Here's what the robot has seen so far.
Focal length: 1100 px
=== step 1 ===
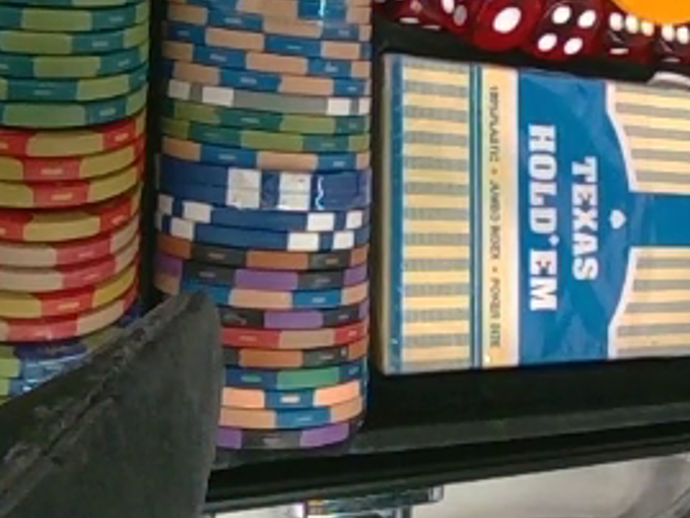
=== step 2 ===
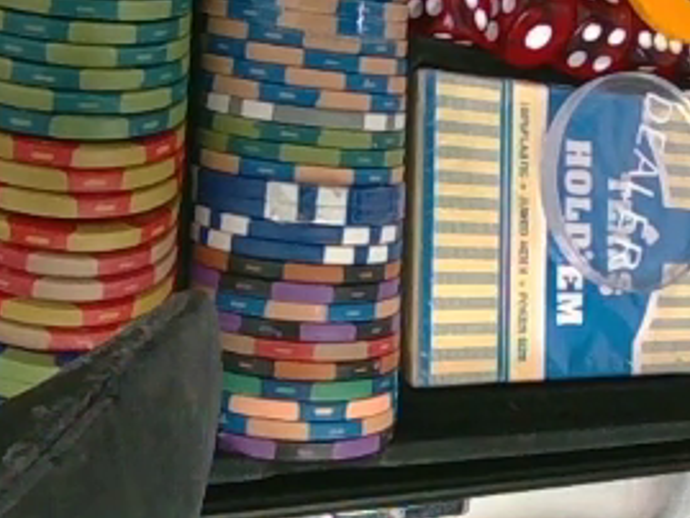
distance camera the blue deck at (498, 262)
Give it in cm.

23.4

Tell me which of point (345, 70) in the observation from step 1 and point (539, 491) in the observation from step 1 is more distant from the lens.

point (539, 491) in the observation from step 1

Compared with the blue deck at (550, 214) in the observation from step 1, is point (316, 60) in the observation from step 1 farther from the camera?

no

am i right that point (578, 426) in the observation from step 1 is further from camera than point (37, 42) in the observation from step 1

yes

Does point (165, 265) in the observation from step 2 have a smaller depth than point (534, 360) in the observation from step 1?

yes

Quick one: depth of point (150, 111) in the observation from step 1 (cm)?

19.9

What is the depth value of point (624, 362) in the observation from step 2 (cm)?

24.9

